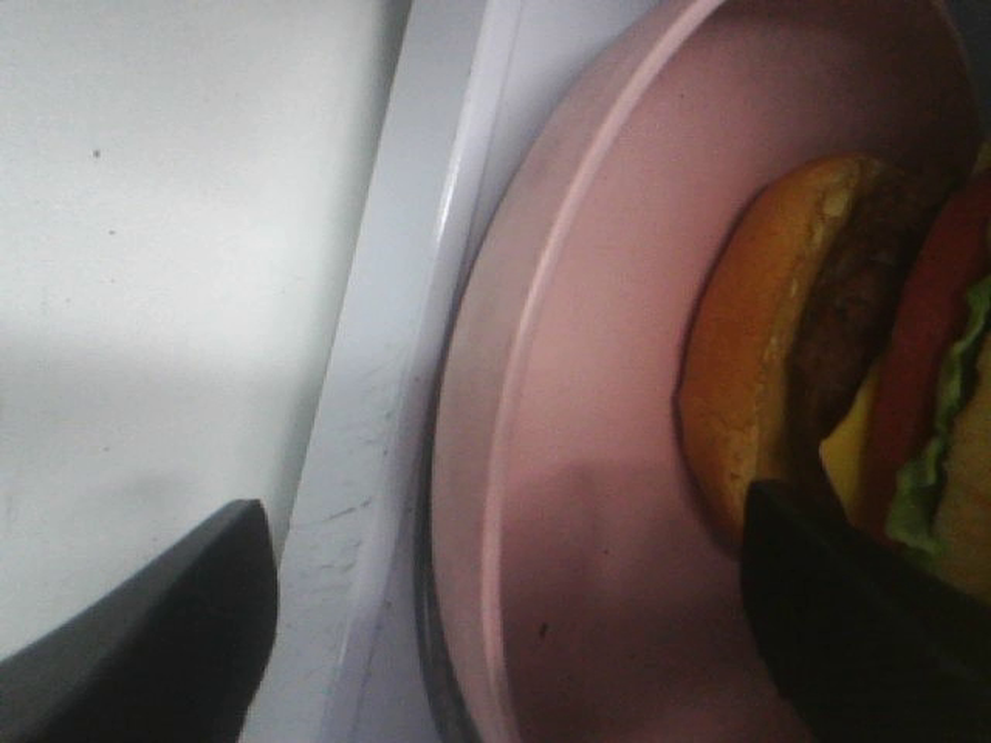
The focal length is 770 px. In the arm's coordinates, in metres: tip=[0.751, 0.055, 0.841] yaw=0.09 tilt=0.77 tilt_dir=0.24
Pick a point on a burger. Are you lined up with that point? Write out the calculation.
Burger: at (838, 367)
Where the gripper would land, going straight down: (388, 488)
Gap right in the picture ≈ 0.072 m
Gap up in the picture ≈ 0.019 m
Picture right, in the arm's axes = (cos(yaw), sin(yaw)) = (cos(0.09), sin(0.09)) = (0.996, 0.090)
Picture up, in the arm's axes = (-sin(yaw), cos(yaw)) = (-0.090, 0.996)
Move = gap right × picture right + gap up × picture up = 0.072 × (0.996, 0.090) + 0.019 × (-0.090, 0.996) = (0.070, 0.025) m
Goal = tip + move = (0.751, 0.055) + (0.070, 0.025) = (0.821, 0.080) m
Distance to move = √(0.070² + 0.025²) = 0.074 m
Lined up (within 0.02 m)? 0.074 ≥ 0.02, so no
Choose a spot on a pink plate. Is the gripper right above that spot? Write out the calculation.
Pink plate: at (593, 615)
Where the gripper would land, going straight down: (388, 488)
Gap right in the picture ≈ 0.046 m
Gap up in the picture ≈ -0.041 m
Picture right, in the arm's axes = (cos(yaw), sin(yaw)) = (cos(0.09), sin(0.09)) = (0.996, 0.090)
Picture up, in the arm's axes = (-sin(yaw), cos(yaw)) = (-0.090, 0.996)
Move = gap right × picture right + gap up × picture up = 0.046 × (0.996, 0.090) + (-0.041) × (-0.090, 0.996) = (0.050, -0.037) m
Goal = tip + move = (0.751, 0.055) + (0.050, -0.037) = (0.801, 0.018) m
Distance to move = √(0.050² + (-0.037)²) = 0.062 m
Lined up (within 0.02 m)? 0.062 ≥ 0.02, so no
